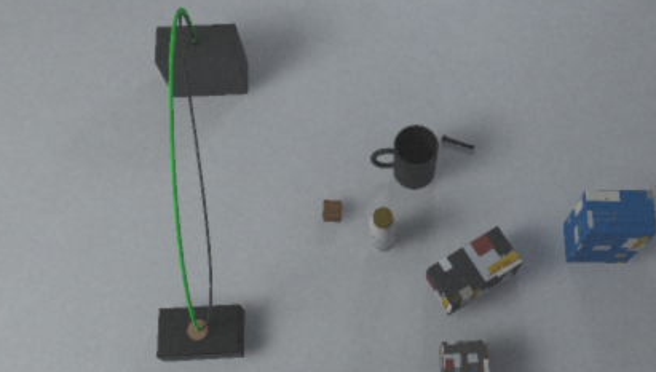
Is the point at x=67, y=35 or is the point at x=583, y=353 the farther one from the camera? Of the point at x=67, y=35 and the point at x=583, y=353, the one farther from the camera is the point at x=67, y=35.
Is the box at x=608, y=225 or is the point at x=326, y=213 the farther one from the camera? Of the box at x=608, y=225 and the point at x=326, y=213, the one farther from the camera is the point at x=326, y=213.
how far away is the bottle at x=383, y=230 from the camera in this shot
[meters] From the lens, the bottle at x=383, y=230 is about 1.26m away.
